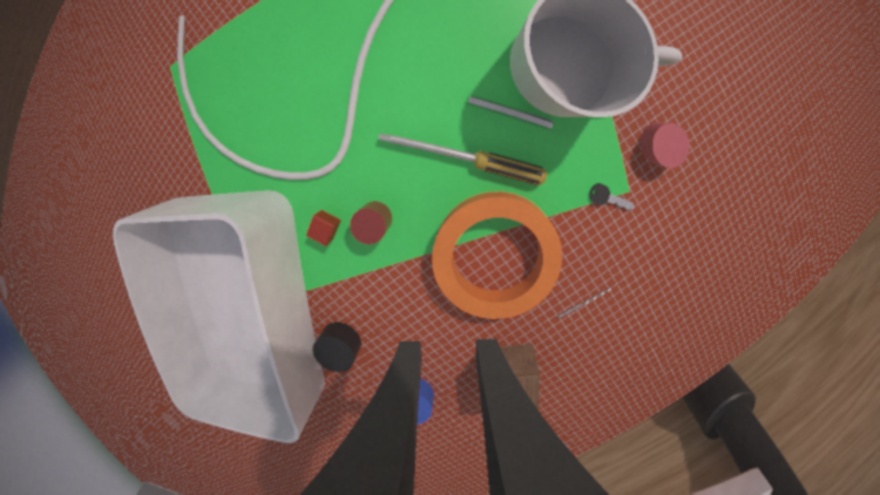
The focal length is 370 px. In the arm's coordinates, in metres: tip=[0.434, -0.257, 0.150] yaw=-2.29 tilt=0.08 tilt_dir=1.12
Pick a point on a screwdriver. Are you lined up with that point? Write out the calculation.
Screwdriver: at (480, 160)
Spot straight below the gripper: (464, 187)
Gap right in the image ~ 0.013 m
Gap up in the image ~ 0.025 m
Image right, in the arm's axes = (cos(yaw), sin(yaw)) = (cos(-2.29), sin(-2.29)) = (-0.659, -0.752)
Image up, in the arm's axes = (-sin(yaw), cos(yaw)) = (0.752, -0.659)
Move = gap right * image right + gap up * image up = 0.013 * (-0.659, -0.752) + 0.025 * (0.752, -0.659) = (0.010, -0.026) m
Target = tip + move = (0.434, -0.257) + (0.010, -0.026) = (0.444, -0.283) m
Length of the move = sqrt(0.010**2 + (-0.026)**2) = 0.028 m
Lined up (within 0.02 m)? 0.028 >= 0.02, so no
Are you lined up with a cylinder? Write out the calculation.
Cylinder: at (370, 222)
Spot straight below the gripper: (464, 187)
Gap right in the image ~ -0.074 m
Gap up in the image ~ -0.021 m
Image right, in the arm's axes = (cos(yaw), sin(yaw)) = (cos(-2.29), sin(-2.29)) = (-0.659, -0.752)
Image up, in the arm's axes = (-sin(yaw), cos(yaw)) = (0.752, -0.659)
Move = gap right * image right + gap up * image up = -0.074 * (-0.659, -0.752) + (-0.021) * (0.752, -0.659) = (0.033, 0.069) m
Target = tip + move = (0.434, -0.257) + (0.033, 0.069) = (0.467, -0.188) m
Length of the move = sqrt(0.033**2 + 0.069**2) = 0.076 m
Lined up (within 0.02 m)? 0.076 >= 0.02, so no
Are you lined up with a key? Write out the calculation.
Key: at (607, 197)
Spot straight below the gripper: (464, 187)
Gap right in the image ~ 0.124 m
Gap up in the image ~ -0.005 m
Image right, in the arm's axes = (cos(yaw), sin(yaw)) = (cos(-2.29), sin(-2.29)) = (-0.659, -0.752)
Image up, in the arm's axes = (-sin(yaw), cos(yaw)) = (0.752, -0.659)
Move = gap right * image right + gap up * image up = 0.124 * (-0.659, -0.752) + (-0.005) * (0.752, -0.659) = (-0.085, -0.090) m
Target = tip + move = (0.434, -0.257) + (-0.085, -0.090) = (0.349, -0.347) m
Length of the move = sqrt((-0.085)**2 + (-0.090)**2) = 0.124 m
Lined up (within 0.02 m)? 0.124 >= 0.02, so no
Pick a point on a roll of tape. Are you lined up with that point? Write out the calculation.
Roll of tape: at (509, 296)
Spot straight below the gripper: (464, 187)
Gap right in the image ~ 0.040 m
Gap up in the image ~ -0.093 m
Image right, in the arm's axes = (cos(yaw), sin(yaw)) = (cos(-2.29), sin(-2.29)) = (-0.659, -0.752)
Image up, in the arm's axes = (-sin(yaw), cos(yaw)) = (0.752, -0.659)
Move = gap right * image right + gap up * image up = 0.040 * (-0.659, -0.752) + (-0.093) * (0.752, -0.659) = (-0.096, 0.031) m
Target = tip + move = (0.434, -0.257) + (-0.096, 0.031) = (0.338, -0.226) m
Length of the move = sqrt((-0.096)**2 + 0.031**2) = 0.101 m
Lined up (within 0.02 m)? 0.101 >= 0.02, so no
